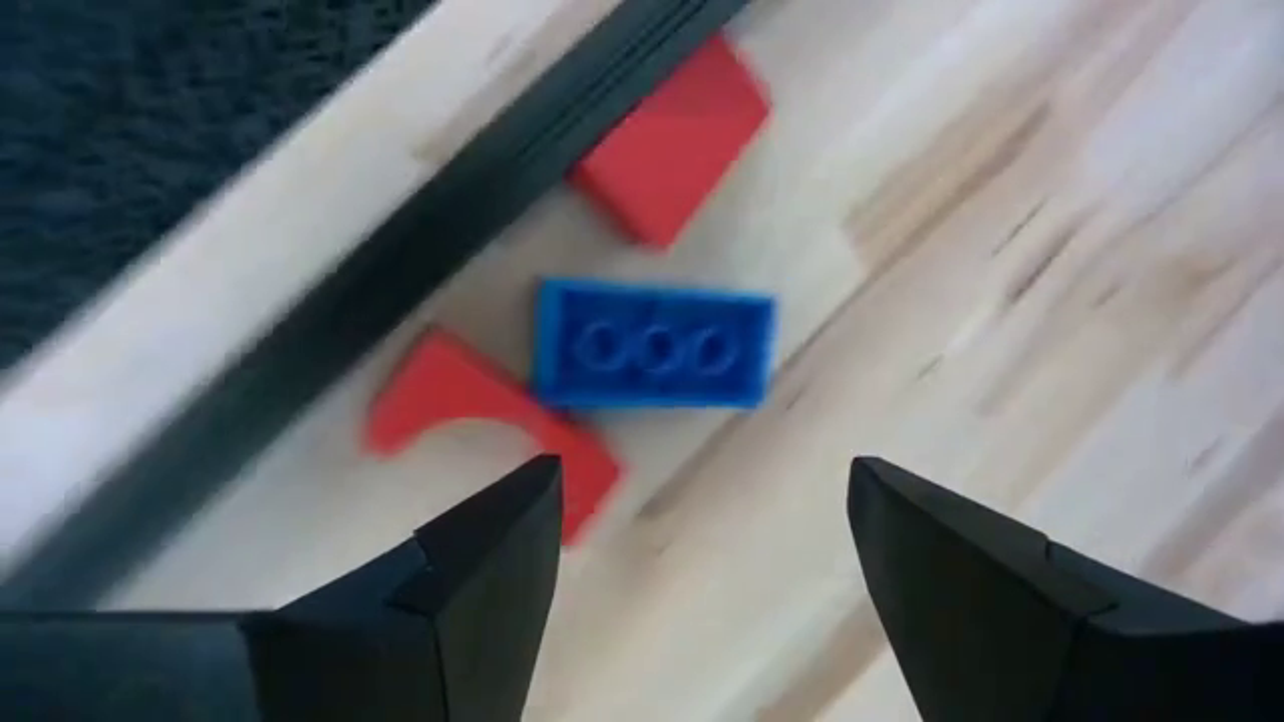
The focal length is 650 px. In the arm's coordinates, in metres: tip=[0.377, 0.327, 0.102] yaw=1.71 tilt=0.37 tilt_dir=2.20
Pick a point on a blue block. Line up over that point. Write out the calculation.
Blue block: at (655, 345)
Where the gripper would land: (609, 400)
Offset right in the image ~ 0.015 m
Offset up in the image ~ 0.013 m
Image right, in the arm's axes = (cos(yaw), sin(yaw)) = (cos(1.71), sin(1.71)) = (-0.139, 0.990)
Image up, in the arm's axes = (-sin(yaw), cos(yaw)) = (-0.990, -0.139)
Move = offset right * image right + offset up * image up = 0.015 * (-0.139, 0.990) + 0.013 * (-0.990, -0.139) = (-0.015, 0.013) m
New position = tip + move = (0.377, 0.327) + (-0.015, 0.013) = (0.362, 0.340) m
Distance to move = sqrt((-0.015)**2 + 0.013**2) = 0.01985 m
Already lined up (within 0.02 m)? 0.01985 < 0.02, so yes
